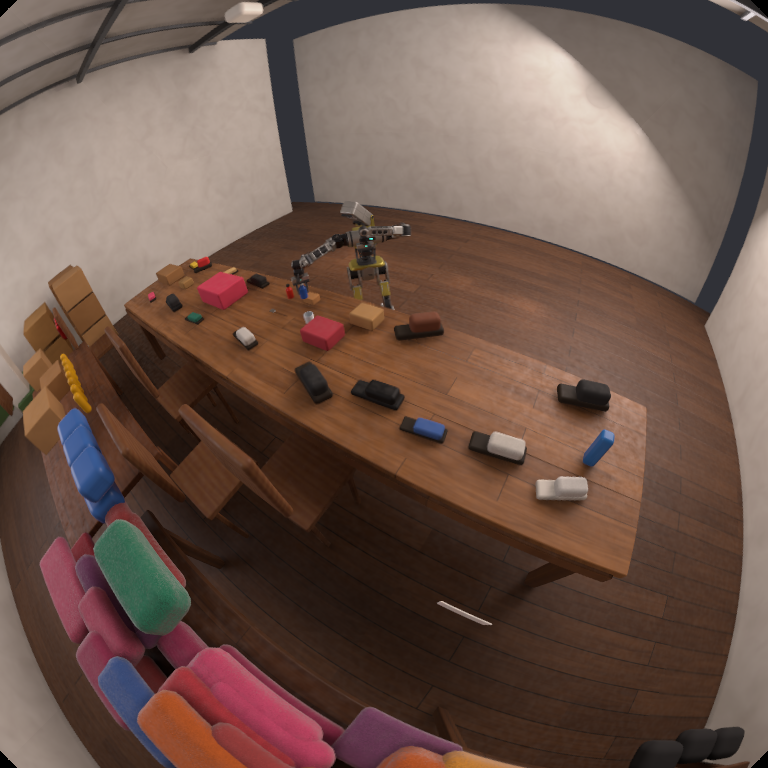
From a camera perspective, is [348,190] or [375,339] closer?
[375,339]

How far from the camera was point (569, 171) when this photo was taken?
3769 millimetres

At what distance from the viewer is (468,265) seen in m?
4.179

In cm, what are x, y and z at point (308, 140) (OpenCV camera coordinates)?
(-174.4, -562.4, 576.5)

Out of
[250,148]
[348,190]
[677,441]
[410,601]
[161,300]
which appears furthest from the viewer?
[348,190]

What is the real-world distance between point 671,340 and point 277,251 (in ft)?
20.282

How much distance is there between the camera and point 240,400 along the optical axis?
274.3 centimetres

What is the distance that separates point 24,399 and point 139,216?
3.364m

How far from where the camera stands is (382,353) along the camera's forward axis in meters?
1.851

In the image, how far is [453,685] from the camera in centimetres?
121.7

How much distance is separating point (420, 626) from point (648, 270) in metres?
6.074

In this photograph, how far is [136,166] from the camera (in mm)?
3168

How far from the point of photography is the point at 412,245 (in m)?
4.688

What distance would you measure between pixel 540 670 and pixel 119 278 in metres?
6.865

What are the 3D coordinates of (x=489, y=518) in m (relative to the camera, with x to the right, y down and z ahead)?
(0.428, 0.545, 1.173)

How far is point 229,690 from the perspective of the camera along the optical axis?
0.564 metres

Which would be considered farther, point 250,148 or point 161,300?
point 250,148

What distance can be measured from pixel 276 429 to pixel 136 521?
1545mm

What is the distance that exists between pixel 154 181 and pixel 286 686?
630.6cm

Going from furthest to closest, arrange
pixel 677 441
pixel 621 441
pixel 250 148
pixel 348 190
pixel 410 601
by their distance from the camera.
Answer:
pixel 348 190 > pixel 250 148 > pixel 677 441 > pixel 410 601 > pixel 621 441

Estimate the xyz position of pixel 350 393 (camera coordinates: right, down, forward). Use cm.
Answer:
(-17.4, 4.9, 166.1)

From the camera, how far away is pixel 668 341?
3001 millimetres

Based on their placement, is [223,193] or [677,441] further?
[223,193]
